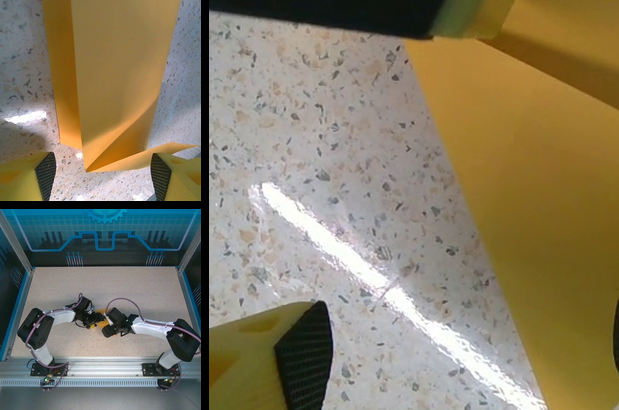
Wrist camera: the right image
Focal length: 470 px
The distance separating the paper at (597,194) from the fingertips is 2.1 inches.
